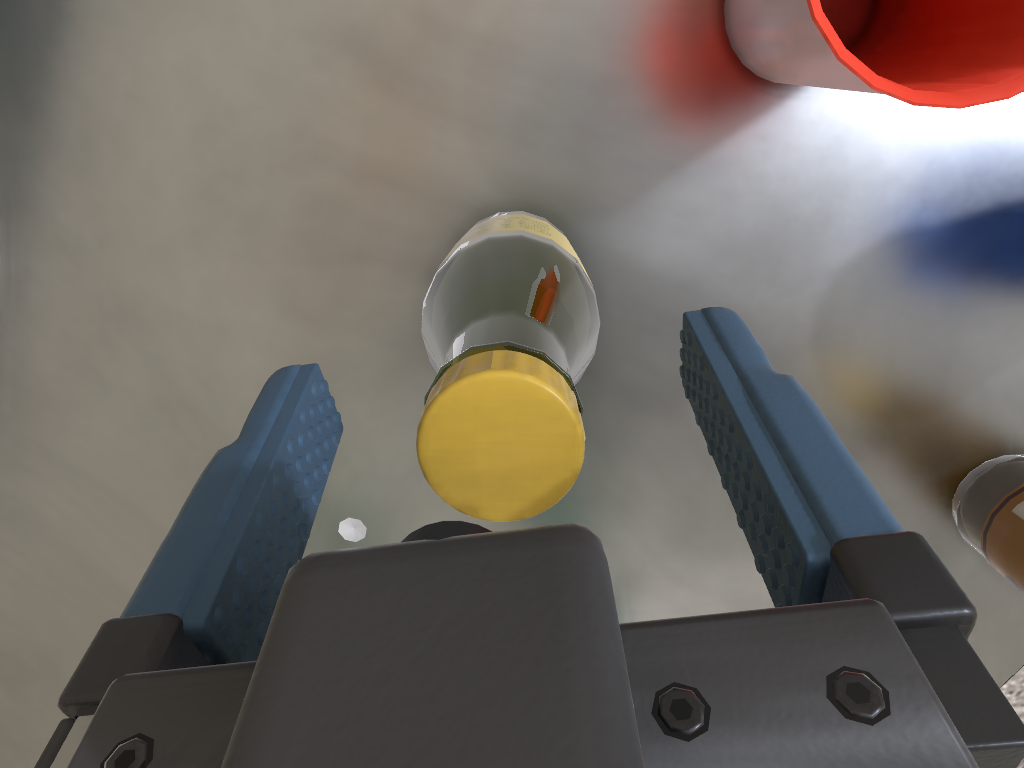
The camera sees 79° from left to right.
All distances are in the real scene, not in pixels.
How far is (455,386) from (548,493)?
26mm

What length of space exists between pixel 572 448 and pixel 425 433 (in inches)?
1.01

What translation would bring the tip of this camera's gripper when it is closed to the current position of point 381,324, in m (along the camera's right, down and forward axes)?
(-0.057, -0.024, 0.148)

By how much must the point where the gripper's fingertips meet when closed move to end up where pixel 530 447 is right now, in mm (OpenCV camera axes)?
(5, 13, -21)

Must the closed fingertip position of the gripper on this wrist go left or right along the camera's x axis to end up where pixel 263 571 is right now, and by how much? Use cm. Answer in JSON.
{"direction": "left", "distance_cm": 3.6}

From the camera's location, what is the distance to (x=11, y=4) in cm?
23.4

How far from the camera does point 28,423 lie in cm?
29.7

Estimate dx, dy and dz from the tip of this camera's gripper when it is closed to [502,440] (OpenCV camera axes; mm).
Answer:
(0, 12, -21)

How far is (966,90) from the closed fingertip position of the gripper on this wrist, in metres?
0.134

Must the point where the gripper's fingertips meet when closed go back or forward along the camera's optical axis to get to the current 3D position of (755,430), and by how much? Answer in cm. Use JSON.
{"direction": "back", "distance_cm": 3.8}

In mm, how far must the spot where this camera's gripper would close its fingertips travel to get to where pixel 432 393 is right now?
21

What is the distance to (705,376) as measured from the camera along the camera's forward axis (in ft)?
0.355

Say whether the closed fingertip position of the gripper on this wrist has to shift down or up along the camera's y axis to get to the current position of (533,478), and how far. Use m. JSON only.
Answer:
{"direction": "down", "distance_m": 0.019}

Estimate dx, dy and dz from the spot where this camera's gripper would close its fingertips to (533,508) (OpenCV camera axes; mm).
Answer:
(6, 25, -16)

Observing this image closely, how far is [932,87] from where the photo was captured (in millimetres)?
163

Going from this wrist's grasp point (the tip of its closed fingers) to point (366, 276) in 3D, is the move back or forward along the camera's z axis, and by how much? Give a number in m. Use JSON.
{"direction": "forward", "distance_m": 0.141}

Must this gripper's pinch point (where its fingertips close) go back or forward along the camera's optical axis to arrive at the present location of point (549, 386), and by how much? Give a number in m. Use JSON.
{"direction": "back", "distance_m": 0.024}

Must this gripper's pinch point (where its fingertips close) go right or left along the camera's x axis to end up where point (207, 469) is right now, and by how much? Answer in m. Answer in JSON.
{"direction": "left", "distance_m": 0.048}

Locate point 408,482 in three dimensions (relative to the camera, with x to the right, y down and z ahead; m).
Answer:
(-0.051, 0.049, 0.304)

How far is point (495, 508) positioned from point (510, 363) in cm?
2.7
